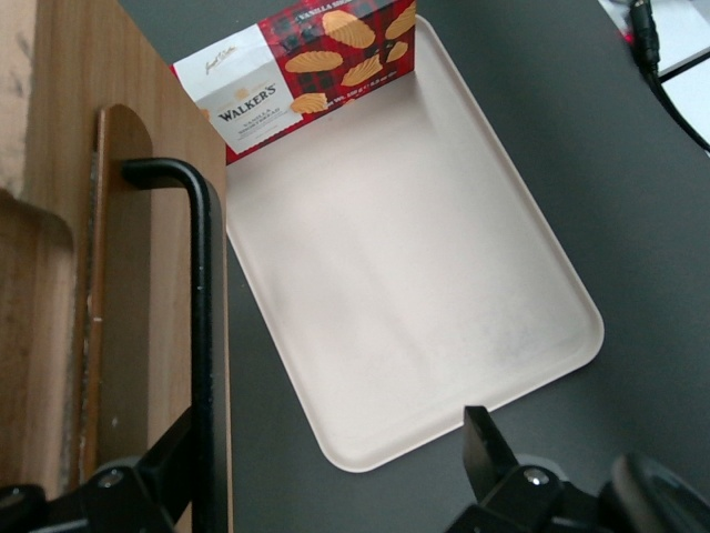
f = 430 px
(1) How far away from the viewer does the spot at pixel (629,151) sit? Use centimeters. Just the number.
Solution: 39.8
(2) How far is the spot at pixel (202,452) from where the picture was taken? Use centimeters. Just the number.
Solution: 12.3
(3) Please report the distance between the lens and the spot at pixel (64,449). Use centimeters. Just the number.
Solution: 11.9
(4) Checking: how far is the spot at pixel (259,49) from the spot at pixel (64,449)? Use centimeters. Just the number.
Solution: 30.3
(5) Which object, the spot at pixel (146,235) or the spot at pixel (85,227), has more distance to the camera?
Solution: spot at pixel (146,235)
(6) At what distance from the camera does the spot at pixel (374,86) appear? Use centimeters. Just the number.
Solution: 42.0
(7) What's the camera's distance to the spot at pixel (259,49)? Use centimeters. Just the number.
Solution: 32.8
(8) Next, the distance between the spot at pixel (85,227) and the spot at pixel (374,86). Use centimeters. Just the number.
Solution: 34.5
